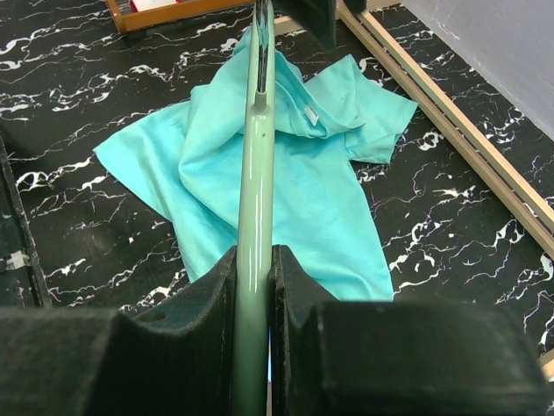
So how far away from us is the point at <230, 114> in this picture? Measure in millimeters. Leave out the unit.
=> 430
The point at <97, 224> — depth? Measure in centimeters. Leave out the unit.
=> 40.4
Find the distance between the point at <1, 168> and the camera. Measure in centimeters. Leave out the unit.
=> 42.8
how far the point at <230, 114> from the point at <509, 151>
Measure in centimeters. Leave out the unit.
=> 41.0
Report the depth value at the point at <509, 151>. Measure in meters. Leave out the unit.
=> 0.505
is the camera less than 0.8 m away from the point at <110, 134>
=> Yes
